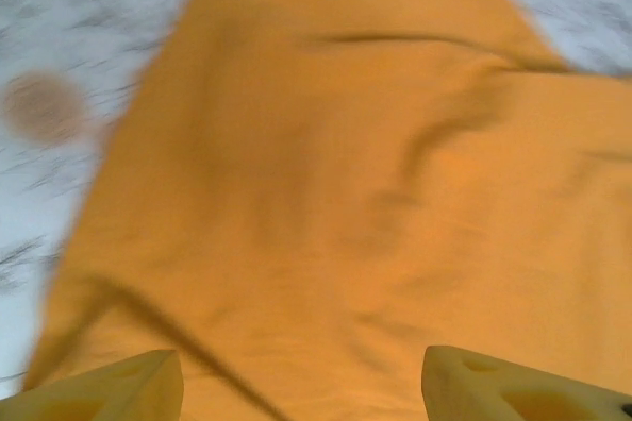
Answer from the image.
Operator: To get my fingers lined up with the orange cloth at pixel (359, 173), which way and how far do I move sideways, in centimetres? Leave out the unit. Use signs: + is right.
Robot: 4.0
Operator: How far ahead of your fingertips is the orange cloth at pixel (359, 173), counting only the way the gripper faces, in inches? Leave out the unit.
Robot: 7.5
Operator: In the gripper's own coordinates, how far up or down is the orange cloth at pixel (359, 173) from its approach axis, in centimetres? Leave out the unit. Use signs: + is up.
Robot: -2.4
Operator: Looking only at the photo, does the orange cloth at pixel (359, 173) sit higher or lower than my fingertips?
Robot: higher
